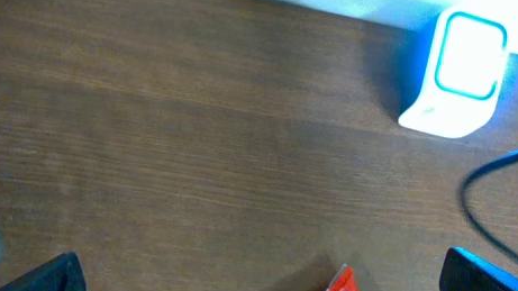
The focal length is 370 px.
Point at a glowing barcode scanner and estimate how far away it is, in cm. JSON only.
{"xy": [464, 51], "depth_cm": 38.8}
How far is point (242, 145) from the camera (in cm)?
39.5
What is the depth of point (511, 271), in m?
0.417
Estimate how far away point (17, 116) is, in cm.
35.8
